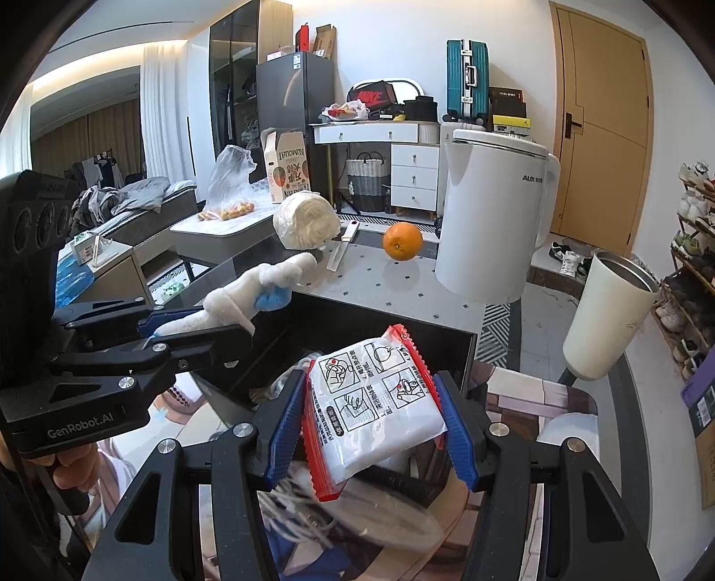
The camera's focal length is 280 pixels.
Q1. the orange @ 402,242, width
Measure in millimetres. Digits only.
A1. 66

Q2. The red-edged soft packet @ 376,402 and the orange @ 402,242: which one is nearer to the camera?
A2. red-edged soft packet

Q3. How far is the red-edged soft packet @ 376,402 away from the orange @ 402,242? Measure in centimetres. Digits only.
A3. 35.2

